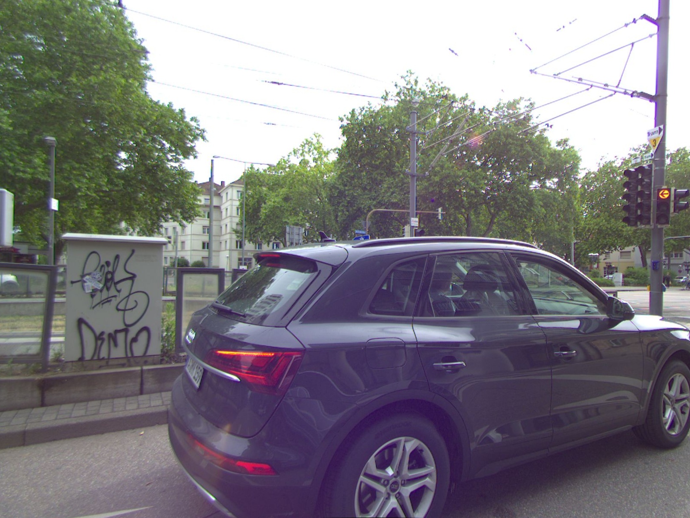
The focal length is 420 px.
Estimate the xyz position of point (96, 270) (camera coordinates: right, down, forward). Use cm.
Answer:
(-235, 10, 422)

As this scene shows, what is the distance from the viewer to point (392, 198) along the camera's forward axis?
41.9 meters

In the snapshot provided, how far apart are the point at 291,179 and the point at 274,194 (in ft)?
15.3

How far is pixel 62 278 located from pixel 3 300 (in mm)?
8927

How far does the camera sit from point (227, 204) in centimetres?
8091

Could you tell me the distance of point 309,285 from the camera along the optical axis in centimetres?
225

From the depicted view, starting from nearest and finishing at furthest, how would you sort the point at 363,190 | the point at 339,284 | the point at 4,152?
the point at 339,284 < the point at 4,152 < the point at 363,190

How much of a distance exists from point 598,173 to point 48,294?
79.8m

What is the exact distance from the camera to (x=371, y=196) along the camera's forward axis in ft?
151

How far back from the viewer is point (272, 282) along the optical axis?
10.2 ft

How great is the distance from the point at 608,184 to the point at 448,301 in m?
81.7

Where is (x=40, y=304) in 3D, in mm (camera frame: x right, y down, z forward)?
(-2766, 395, 4076)

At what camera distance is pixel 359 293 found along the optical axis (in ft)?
7.50

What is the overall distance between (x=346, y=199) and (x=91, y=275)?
153ft

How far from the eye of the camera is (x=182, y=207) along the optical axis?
113 feet

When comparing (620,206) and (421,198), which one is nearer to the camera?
(620,206)

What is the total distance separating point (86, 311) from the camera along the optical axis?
13.6ft

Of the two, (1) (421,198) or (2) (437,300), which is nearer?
(2) (437,300)

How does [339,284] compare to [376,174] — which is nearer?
[339,284]

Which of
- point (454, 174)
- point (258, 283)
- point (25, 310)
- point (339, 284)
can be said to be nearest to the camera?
point (339, 284)

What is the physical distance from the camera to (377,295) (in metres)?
2.30

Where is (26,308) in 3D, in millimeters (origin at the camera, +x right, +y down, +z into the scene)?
(-7863, 1192, 11101)

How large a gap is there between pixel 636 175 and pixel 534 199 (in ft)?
93.7
